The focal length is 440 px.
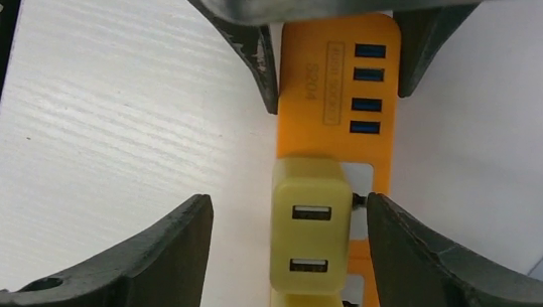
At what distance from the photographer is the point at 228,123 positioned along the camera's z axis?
21.1 cm

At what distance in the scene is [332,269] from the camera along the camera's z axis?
5.62 inches

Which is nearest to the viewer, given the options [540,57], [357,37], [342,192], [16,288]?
[342,192]

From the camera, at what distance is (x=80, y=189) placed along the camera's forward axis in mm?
220

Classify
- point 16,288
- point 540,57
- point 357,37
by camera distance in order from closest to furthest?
point 357,37, point 540,57, point 16,288

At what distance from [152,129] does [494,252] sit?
18.2 cm

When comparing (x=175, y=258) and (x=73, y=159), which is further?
(x=73, y=159)

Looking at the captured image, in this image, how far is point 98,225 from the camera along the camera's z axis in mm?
223

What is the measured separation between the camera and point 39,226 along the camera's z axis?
22.4cm

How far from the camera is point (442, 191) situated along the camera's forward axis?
21.2 cm

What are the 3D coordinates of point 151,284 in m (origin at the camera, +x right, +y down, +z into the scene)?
(-0.024, 0.026, 0.088)

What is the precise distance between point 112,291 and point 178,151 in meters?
0.146

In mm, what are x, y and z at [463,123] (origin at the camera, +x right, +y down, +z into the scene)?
(93, -15, 206)

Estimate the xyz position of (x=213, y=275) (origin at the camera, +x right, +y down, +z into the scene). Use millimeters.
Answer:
(-30, 62, 224)

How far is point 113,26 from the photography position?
206mm

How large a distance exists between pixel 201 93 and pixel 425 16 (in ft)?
0.357

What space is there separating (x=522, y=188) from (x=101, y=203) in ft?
0.688

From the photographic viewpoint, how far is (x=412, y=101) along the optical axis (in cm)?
20.5

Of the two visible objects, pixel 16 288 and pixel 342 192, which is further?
pixel 16 288

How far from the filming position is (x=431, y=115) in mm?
206

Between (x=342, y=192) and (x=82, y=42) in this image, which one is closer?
(x=342, y=192)

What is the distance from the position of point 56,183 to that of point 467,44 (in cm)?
21.0

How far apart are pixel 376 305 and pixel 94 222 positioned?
0.142 m
